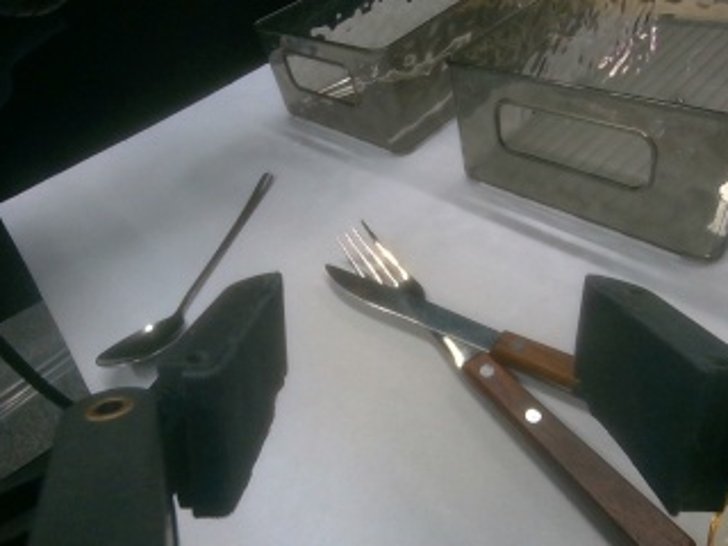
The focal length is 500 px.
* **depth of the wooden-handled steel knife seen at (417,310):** 0.239m
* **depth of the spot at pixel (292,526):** 0.189m
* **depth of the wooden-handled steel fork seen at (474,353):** 0.218m
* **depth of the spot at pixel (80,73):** 1.012m
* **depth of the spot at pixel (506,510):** 0.172m
